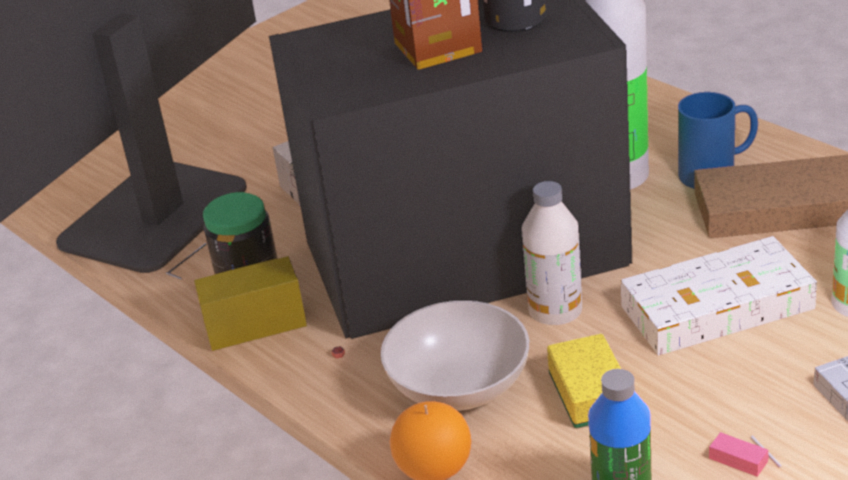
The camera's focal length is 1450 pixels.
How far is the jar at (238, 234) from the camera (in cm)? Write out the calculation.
True size ≈ 8.9 cm
Opposite edges: (229, 194), (246, 265)
Apparent size = √((246 − 229)² + (265 − 194)²) = 73 px
Depth = focal length × true size ÷ apparent size = 1450 × 8.9 ÷ 73 = 176.8 cm
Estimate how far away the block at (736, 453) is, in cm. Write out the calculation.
True size ≈ 5.5 cm
Opposite edges: (711, 444), (765, 464)
Apparent size = √((765 − 711)² + (464 − 444)²) = 58 px
Depth = focal length × true size ÷ apparent size = 1450 × 5.5 ÷ 58 = 137.5 cm
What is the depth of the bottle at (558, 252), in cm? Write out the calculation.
True size ≈ 5.9 cm
Opposite edges: (524, 255), (578, 251)
Apparent size = √((578 − 524)² + (255 − 251)²) = 54 px
Depth = focal length × true size ÷ apparent size = 1450 × 5.9 ÷ 54 = 158.4 cm
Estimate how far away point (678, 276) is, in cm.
159.7
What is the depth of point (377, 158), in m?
1.51
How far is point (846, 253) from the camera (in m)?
1.53
